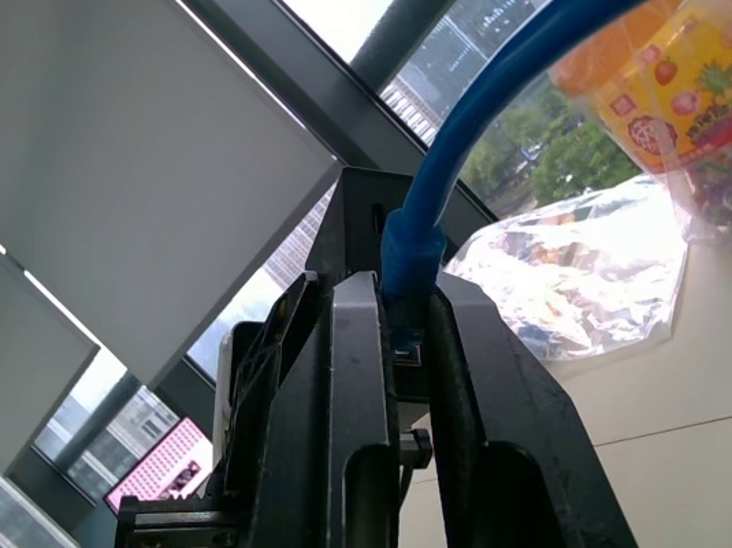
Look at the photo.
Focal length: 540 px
the depth at the point at column 725, row 433 (centimetres)? Roughly is fine. Write numbers in words.
Answer:
Twenty-seven centimetres.
Checking: how far is the point at column 491, row 346 from my camera right now (centimetres)? Roughly is fine. Write numbers in words.
Answer:
Seven centimetres.
Tell me the distance from the viewpoint to the point at column 568, row 36. Give it in centimetres. Roughly is fine. Write numbers in words.
Answer:
Six centimetres.
How far away from the viewer does the point at column 225, row 533 sit (centimetres)? Roughly is fine. Write numbers in words.
Answer:
Sixteen centimetres.
Figure out whether the point at column 531, row 243 or the point at column 438, row 327 is nearer the camera.
Answer:
The point at column 438, row 327.
How long would a straight line from the point at column 568, row 36 to the point at column 474, row 332 be (centimetres)? Roughly is fine. Write numbers in words.
Answer:
Four centimetres.
So how far away from us is the point at column 474, row 332 in this picture (centimetres)? Roughly is fine. Write numbers in words.
Answer:
Eight centimetres.
